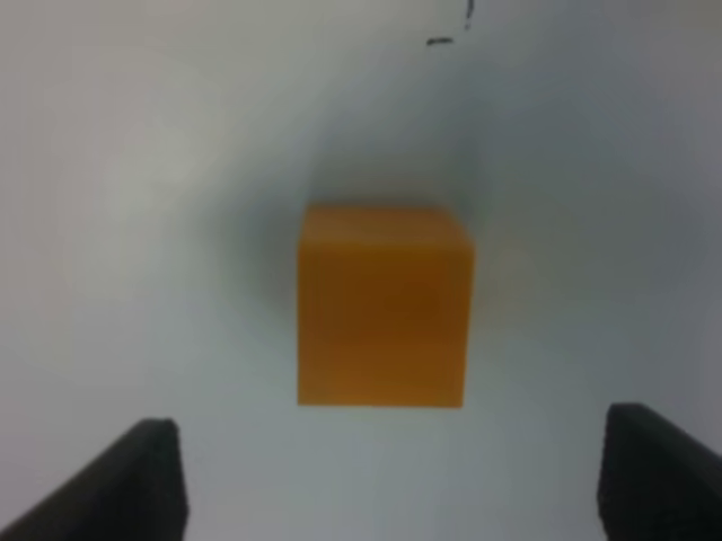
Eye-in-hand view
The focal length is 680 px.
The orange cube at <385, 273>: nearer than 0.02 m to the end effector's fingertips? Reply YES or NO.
NO.

